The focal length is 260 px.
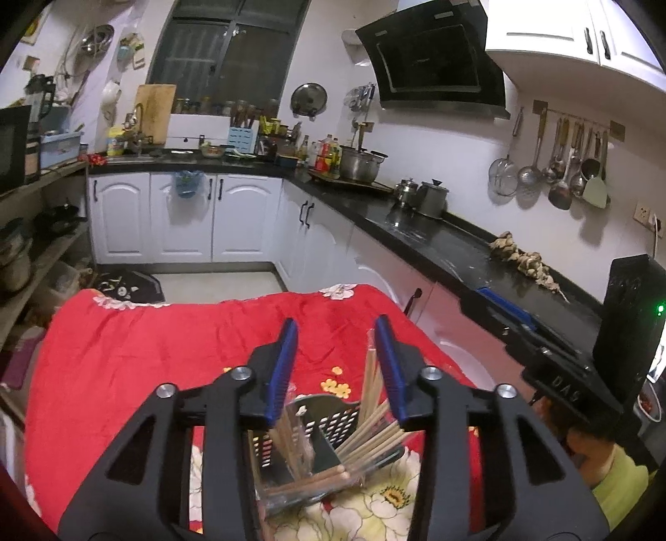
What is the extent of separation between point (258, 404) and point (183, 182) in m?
1.45

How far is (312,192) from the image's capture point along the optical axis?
1.12 metres

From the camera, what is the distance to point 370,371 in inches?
9.25

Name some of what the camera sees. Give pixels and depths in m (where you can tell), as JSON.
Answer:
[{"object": "yellow-green sleeve", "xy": [616, 479]}, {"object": "black countertop", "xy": [437, 241]}, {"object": "red floral cloth", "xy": [167, 354], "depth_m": 0.340}, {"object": "dark perforated utensil holder", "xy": [329, 420], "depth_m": 0.231}]

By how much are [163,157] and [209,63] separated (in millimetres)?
925

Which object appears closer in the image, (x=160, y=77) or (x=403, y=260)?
(x=403, y=260)

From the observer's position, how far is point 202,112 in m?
1.50

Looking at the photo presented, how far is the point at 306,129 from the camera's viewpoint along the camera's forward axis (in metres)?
1.87

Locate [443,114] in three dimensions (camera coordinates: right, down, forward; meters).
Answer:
(0.580, -0.783, 1.082)

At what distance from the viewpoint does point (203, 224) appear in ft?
4.58

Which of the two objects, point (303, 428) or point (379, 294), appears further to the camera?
point (379, 294)

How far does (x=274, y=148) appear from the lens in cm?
174.6

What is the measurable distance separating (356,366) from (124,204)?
1.50m

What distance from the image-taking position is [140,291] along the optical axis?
1.17 m

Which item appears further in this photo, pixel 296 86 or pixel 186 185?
pixel 296 86

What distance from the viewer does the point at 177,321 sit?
41.4 cm

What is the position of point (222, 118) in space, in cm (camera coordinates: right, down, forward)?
(-82.7, -110.2, 157.7)

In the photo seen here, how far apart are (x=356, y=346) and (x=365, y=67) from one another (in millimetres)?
2127
